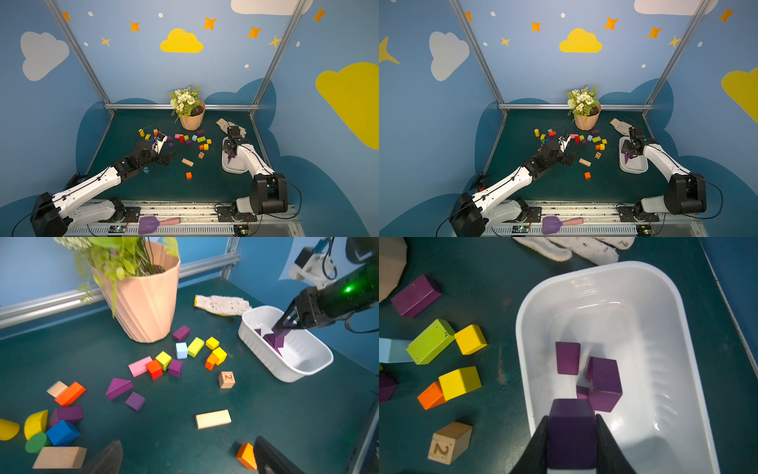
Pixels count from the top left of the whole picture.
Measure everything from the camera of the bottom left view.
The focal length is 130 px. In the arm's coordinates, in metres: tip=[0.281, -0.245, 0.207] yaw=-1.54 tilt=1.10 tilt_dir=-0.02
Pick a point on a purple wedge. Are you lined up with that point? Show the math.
Purple wedge: pixel (119, 387)
Where the gripper would land if lowered straight down: (176, 458)
Gap right in the picture ≈ -0.131 m
Gap up in the picture ≈ 0.119 m
Picture right, in the arm's axes = (cos(yaw), sin(yaw)) = (cos(-1.54), sin(-1.54)) = (0.031, -1.000)
Picture up, in the arm's axes = (-sin(yaw), cos(yaw)) = (1.000, 0.031)
Move = gap right × picture right + gap up × picture up = -0.131 × (0.031, -1.000) + 0.119 × (1.000, 0.031) = (0.115, 0.135) m
New position = tip + move = (0.281, -0.245) + (0.115, 0.135) = (0.396, -0.110) m
Distance to move = √(0.115² + 0.135²) = 0.177 m
Lined up (within 0.02 m)? 0.177 ≥ 0.02, so no
